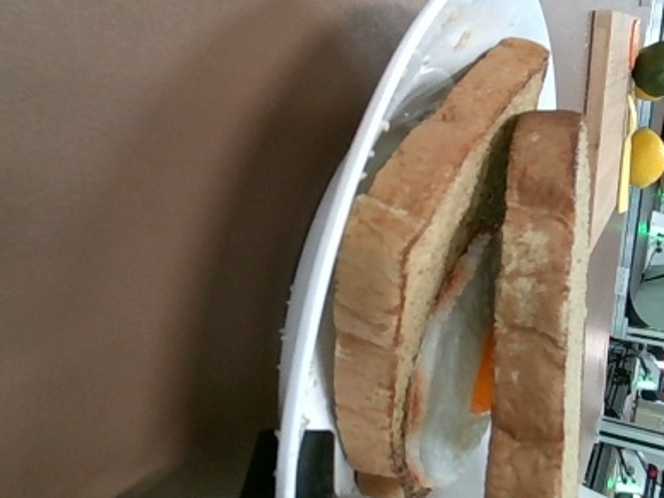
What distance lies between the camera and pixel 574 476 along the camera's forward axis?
7.83 inches

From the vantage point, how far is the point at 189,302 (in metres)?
0.140

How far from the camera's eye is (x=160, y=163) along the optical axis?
4.97 inches

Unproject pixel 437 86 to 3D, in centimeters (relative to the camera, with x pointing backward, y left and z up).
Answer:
(-19.6, -3.1, 4.9)

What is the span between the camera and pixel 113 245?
4.69 inches

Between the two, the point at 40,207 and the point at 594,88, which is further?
the point at 594,88

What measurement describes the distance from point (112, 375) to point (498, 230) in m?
0.115

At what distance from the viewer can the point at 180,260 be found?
13.5 cm

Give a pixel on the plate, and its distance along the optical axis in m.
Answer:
(468, 23), 0.193 m

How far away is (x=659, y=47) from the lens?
81.6cm

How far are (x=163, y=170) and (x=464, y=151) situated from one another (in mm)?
76

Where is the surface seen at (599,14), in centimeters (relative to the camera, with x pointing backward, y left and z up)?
(-59.6, -24.6, 21.6)

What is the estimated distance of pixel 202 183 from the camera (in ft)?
0.454

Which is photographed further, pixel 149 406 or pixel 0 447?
pixel 149 406

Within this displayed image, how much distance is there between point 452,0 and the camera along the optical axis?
0.174m

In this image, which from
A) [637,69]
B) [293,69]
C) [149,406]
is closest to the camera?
[149,406]

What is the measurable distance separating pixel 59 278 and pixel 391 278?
0.069 m

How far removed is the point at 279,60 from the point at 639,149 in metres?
0.886
